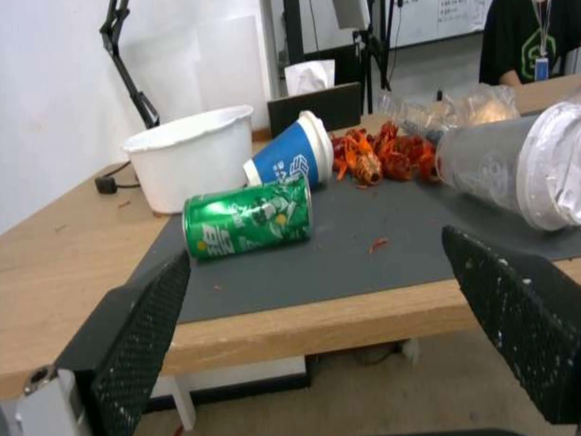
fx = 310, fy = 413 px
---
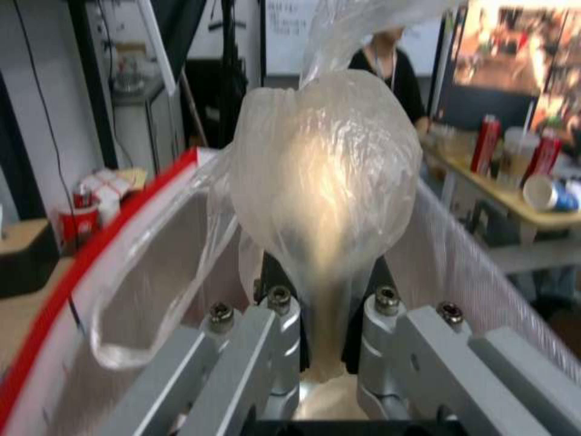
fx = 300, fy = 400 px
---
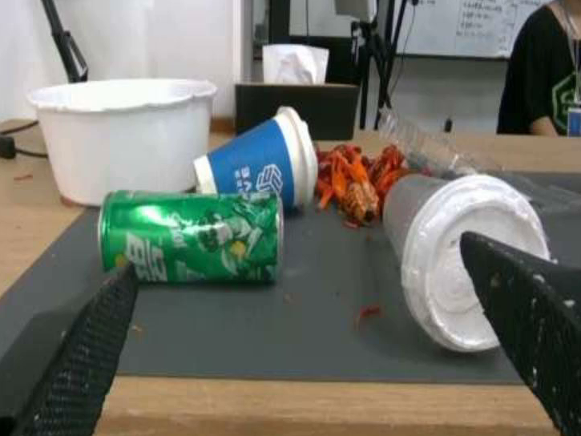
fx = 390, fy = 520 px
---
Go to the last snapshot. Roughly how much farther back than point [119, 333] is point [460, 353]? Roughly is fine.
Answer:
Close to 16 cm.
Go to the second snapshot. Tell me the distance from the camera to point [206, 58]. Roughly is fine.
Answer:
Maybe 228 cm.
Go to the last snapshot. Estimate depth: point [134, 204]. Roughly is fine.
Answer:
Its depth is about 29 cm.
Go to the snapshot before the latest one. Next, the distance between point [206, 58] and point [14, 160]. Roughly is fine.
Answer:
Looks like 178 cm.
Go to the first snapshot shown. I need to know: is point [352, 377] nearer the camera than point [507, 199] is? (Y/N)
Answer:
N
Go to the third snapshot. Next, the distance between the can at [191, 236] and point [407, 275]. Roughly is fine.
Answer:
Roughly 16 cm.
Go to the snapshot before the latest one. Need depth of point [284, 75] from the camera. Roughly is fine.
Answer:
229 cm from the camera.
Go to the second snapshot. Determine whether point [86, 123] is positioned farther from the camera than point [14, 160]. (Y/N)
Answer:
Y
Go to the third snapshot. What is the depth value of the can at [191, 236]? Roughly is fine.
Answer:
I'd say 29 cm.
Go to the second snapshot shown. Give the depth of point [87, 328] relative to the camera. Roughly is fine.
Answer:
It's 15 cm away.
